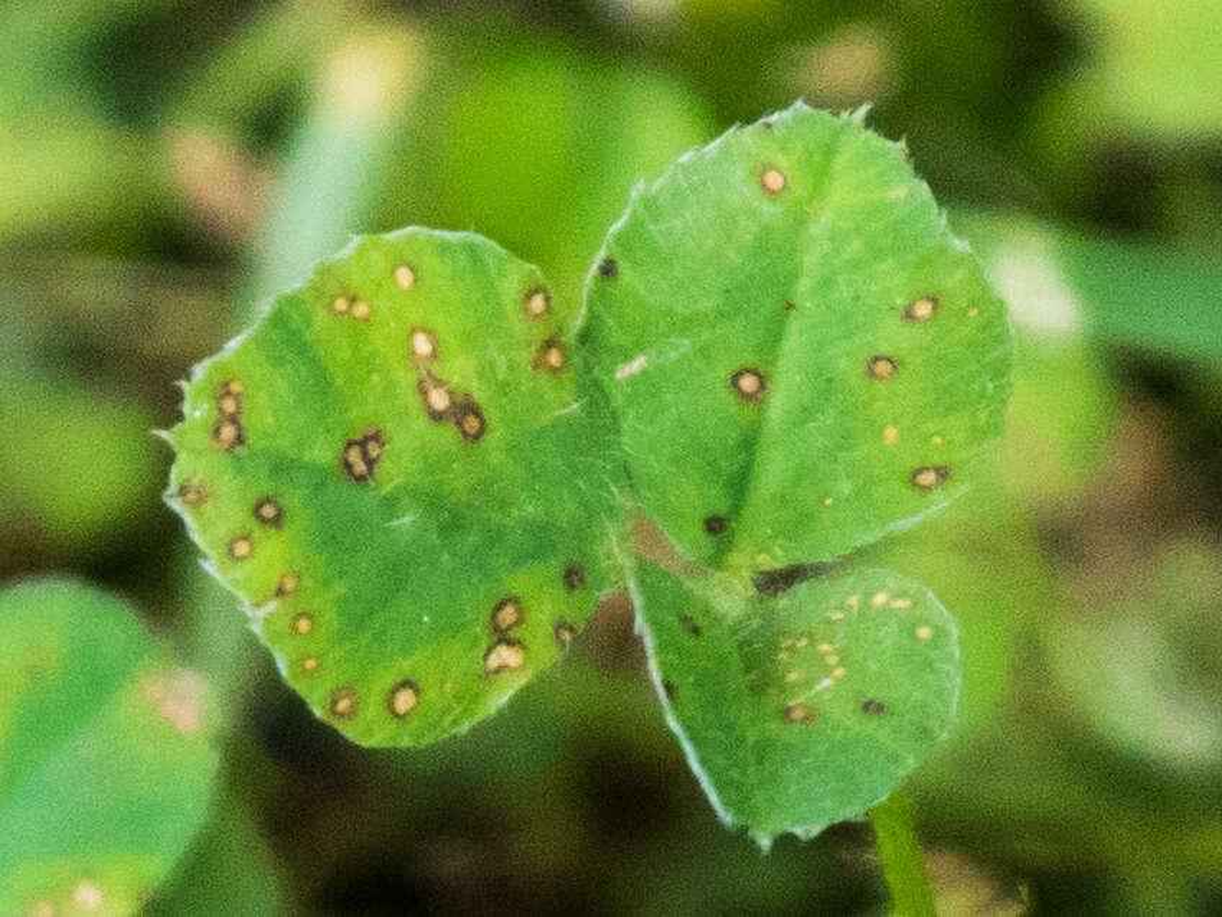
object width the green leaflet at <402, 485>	1.5 centimetres
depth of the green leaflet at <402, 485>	6.5 centimetres
